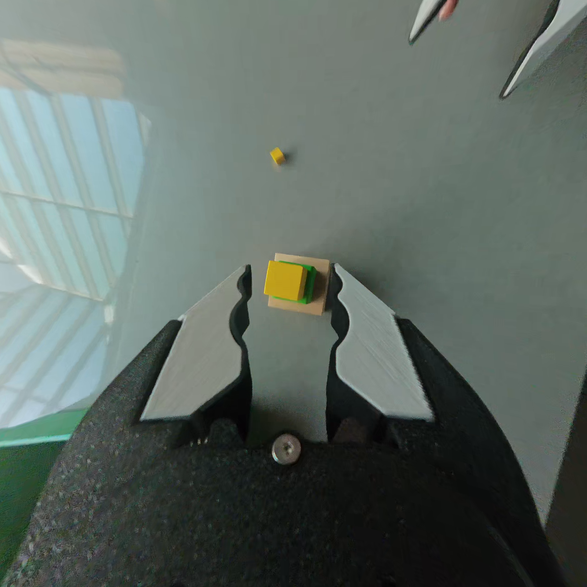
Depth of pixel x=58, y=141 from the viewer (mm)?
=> 331 mm
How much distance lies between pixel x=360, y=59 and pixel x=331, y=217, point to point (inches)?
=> 6.7 in
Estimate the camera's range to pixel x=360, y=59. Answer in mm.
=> 263 mm
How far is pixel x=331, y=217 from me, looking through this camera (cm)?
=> 26.9 cm
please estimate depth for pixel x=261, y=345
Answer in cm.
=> 28.3 cm
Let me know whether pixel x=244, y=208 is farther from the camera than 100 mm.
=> yes
